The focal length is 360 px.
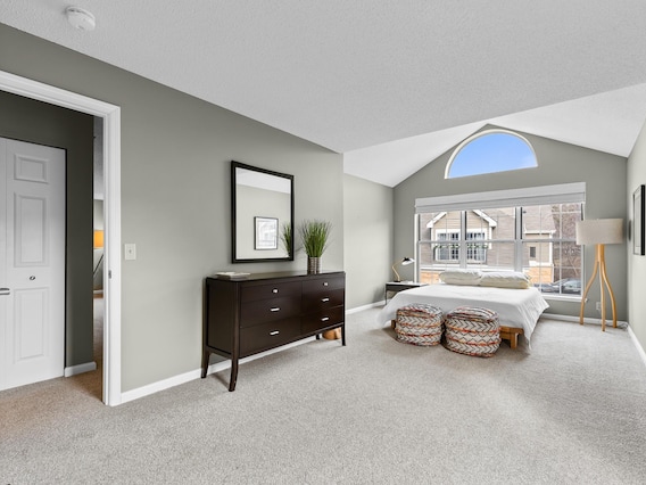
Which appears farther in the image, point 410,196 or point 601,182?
point 410,196

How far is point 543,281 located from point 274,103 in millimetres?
5173

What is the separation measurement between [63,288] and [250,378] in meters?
1.80

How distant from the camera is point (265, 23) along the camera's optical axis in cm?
207

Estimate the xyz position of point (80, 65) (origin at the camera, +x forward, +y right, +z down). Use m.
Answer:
(2.38, -1.61, -1.17)

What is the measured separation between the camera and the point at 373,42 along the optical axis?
7.35 ft

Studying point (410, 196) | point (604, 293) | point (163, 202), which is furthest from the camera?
point (410, 196)

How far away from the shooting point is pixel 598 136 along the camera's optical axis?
180 inches

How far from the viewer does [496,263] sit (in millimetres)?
6208

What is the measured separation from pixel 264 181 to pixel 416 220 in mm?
4226

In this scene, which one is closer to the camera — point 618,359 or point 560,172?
point 618,359

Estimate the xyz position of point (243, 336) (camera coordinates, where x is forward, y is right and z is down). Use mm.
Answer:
(2860, -630, 750)

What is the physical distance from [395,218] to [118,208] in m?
5.54

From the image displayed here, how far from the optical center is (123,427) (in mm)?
2219

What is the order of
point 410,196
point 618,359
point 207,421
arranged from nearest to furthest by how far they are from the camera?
point 207,421, point 618,359, point 410,196

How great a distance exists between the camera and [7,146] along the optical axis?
2.81 meters

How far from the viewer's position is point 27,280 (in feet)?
9.60

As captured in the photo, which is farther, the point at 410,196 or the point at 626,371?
the point at 410,196

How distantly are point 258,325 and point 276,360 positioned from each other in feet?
2.37

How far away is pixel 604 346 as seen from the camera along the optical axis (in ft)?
13.0

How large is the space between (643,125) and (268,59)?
3857 millimetres

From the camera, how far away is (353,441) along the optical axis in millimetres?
2055

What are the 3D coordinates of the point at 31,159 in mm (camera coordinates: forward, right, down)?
(2936, -2376, -672)
